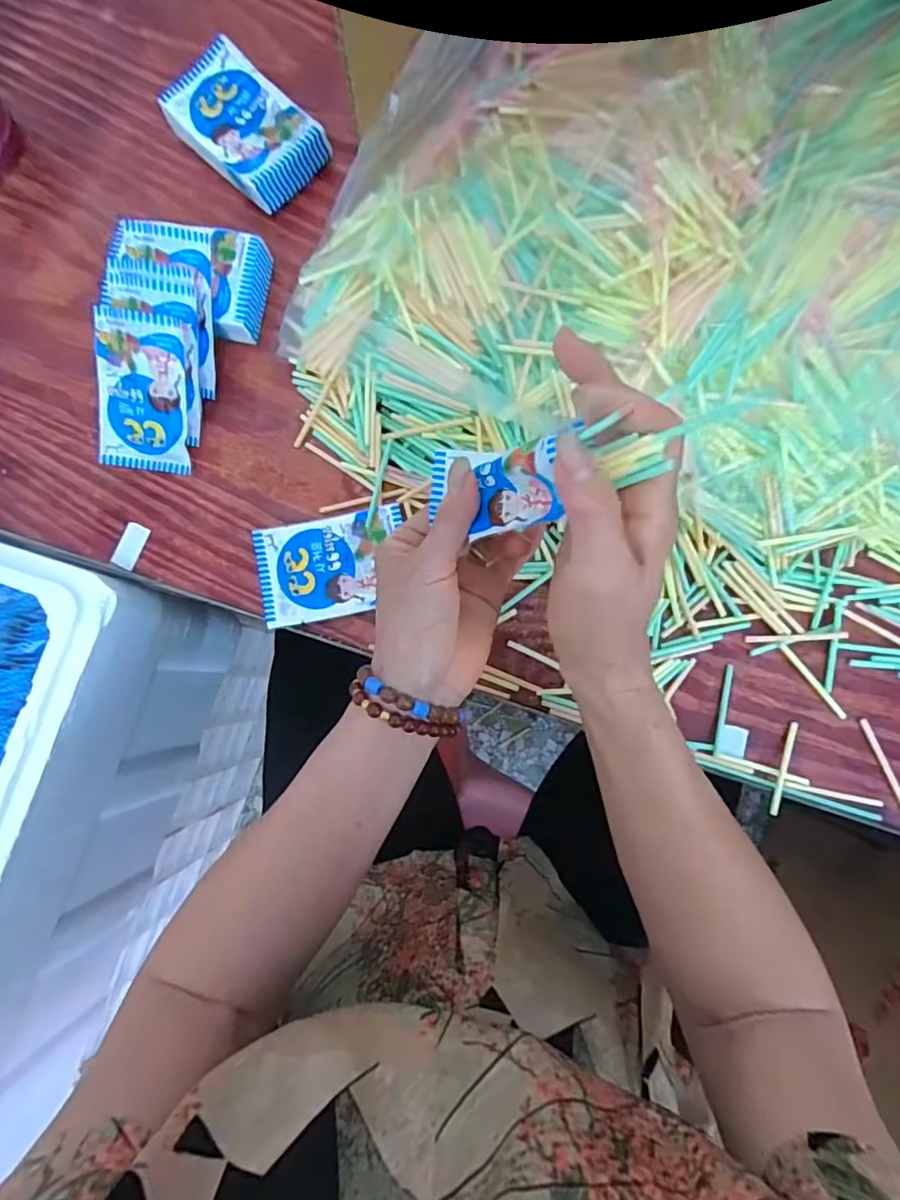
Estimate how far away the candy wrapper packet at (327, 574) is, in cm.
39.7
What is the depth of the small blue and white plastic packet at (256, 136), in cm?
42.7
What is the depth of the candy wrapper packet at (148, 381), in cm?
39.7
